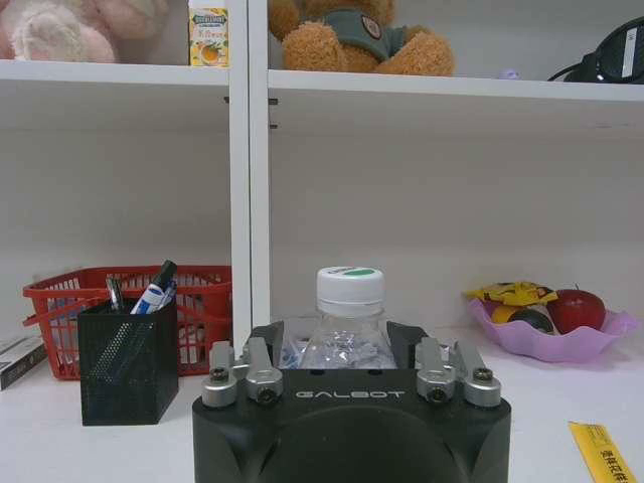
pixel (x=112, y=56) depth - 44.5 cm
the bottle at pixel (x=349, y=337) depth - 17.7 cm
the purple fruit bowl at pixel (x=552, y=333) depth - 54.4 cm
pixel (x=172, y=258) depth - 63.1 cm
the white cap at pixel (x=351, y=285) depth - 17.3 cm
pixel (x=84, y=48) depth - 39.3 cm
